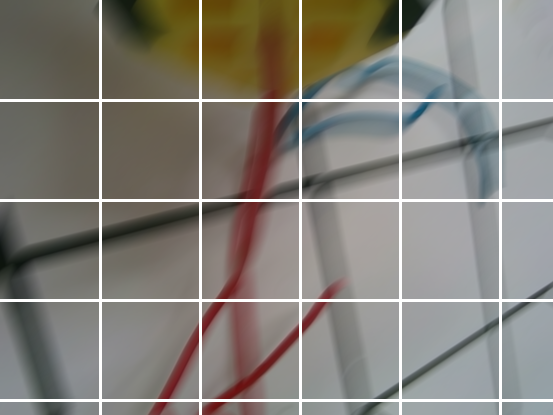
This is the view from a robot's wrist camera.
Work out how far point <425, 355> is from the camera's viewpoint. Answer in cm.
16.2 cm
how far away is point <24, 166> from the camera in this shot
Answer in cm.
9.1 cm
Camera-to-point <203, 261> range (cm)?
11.3 cm
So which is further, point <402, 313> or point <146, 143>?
Point <402, 313>
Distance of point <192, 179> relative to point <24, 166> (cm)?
4.5 cm
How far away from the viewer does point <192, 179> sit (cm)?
11.1 cm
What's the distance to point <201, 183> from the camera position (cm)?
11.2 cm
